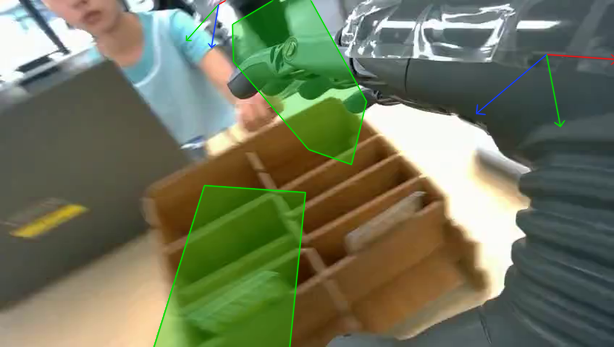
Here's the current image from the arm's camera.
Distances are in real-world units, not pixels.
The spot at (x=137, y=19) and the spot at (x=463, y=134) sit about 32 inches from each other.
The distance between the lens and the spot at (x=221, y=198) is 12 inches.
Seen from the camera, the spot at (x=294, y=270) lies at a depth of 9 inches.
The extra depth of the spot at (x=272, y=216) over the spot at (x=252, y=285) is 3 inches.
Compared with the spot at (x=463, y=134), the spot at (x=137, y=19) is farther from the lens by 15 inches.
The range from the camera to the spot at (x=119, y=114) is 12 inches.
